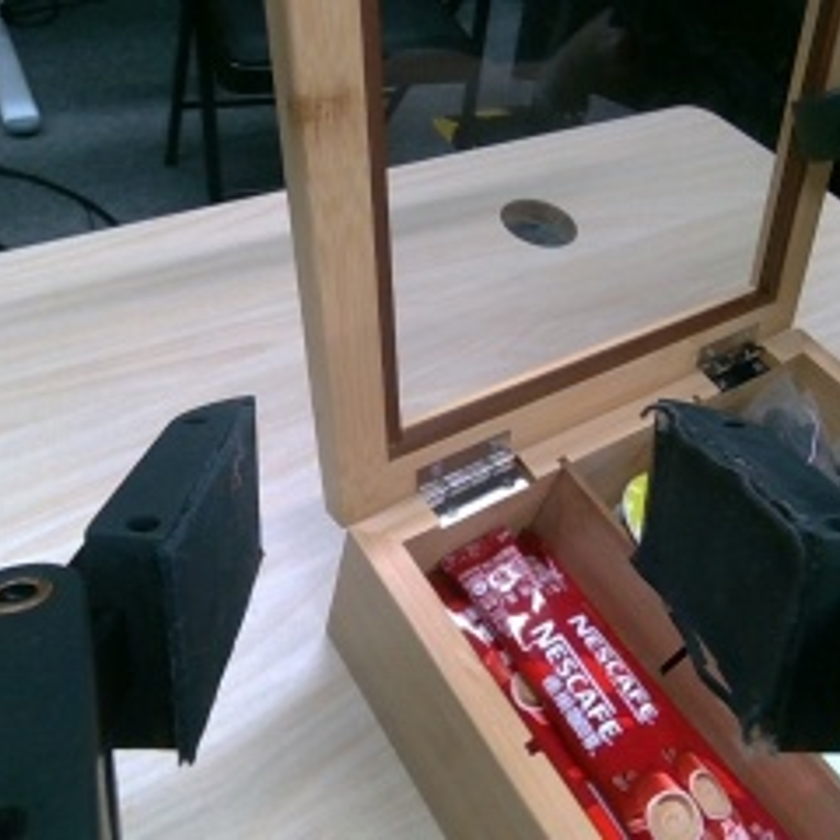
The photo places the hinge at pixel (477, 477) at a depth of 0.25m.
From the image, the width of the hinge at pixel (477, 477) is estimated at 0.02m.
